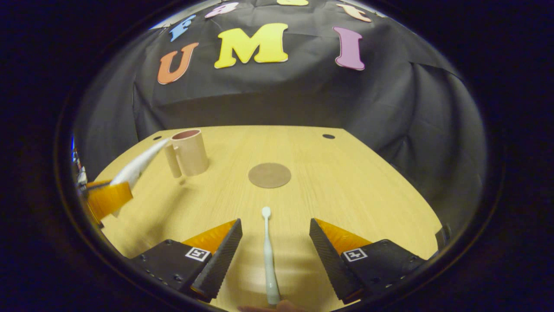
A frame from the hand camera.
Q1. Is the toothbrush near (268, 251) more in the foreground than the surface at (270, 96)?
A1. Yep

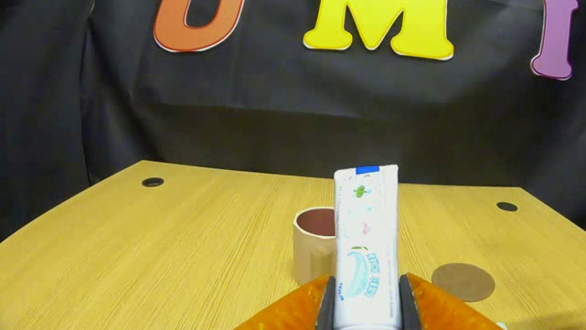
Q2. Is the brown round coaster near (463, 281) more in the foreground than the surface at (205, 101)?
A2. Yep

